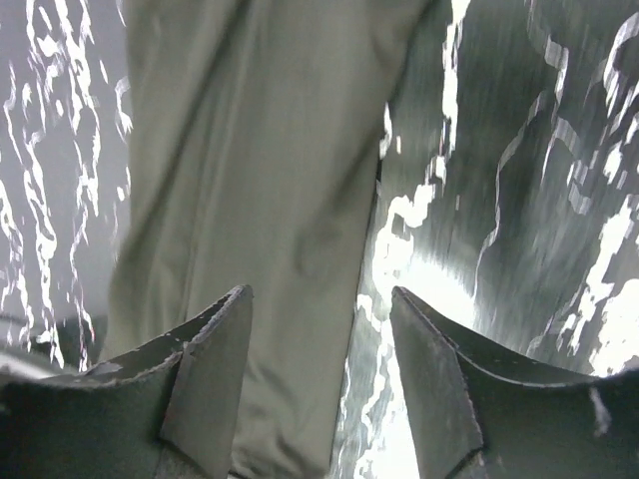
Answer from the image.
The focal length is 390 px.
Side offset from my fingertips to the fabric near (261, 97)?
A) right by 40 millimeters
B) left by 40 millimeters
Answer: B)
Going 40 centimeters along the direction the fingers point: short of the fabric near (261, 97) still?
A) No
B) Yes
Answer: A)
